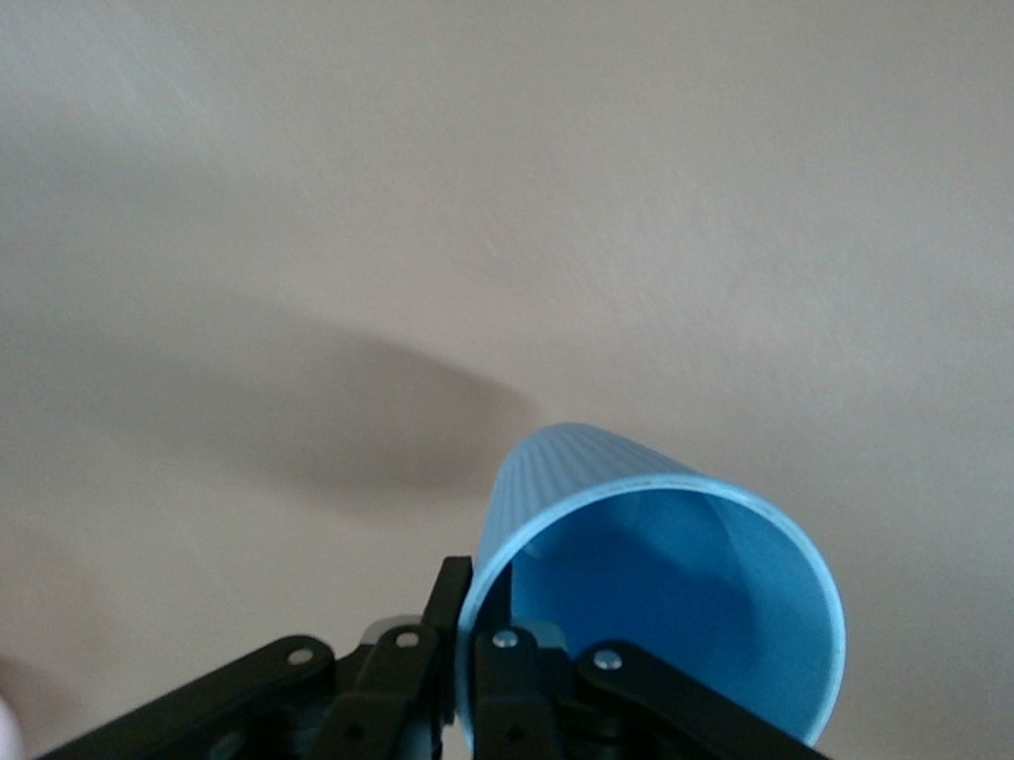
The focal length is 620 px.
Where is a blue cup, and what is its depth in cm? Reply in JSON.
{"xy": [650, 553], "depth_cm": 20.9}
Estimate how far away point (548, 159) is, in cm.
25.5
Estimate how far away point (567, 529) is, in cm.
23.4
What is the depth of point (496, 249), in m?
0.261
